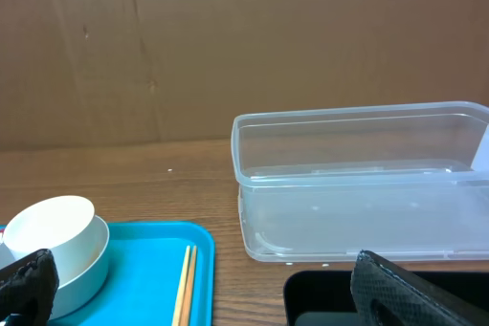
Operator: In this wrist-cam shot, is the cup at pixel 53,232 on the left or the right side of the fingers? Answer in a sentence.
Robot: The cup at pixel 53,232 is positioned to the gripper's left.
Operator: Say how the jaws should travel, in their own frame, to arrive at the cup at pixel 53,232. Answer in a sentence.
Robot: In the end effector's frame, the offset from the fingertips to the cup at pixel 53,232 is 0.137 meters left, 0.112 meters down and 0.152 meters forward.
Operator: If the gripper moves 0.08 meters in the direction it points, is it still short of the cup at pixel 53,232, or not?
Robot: yes
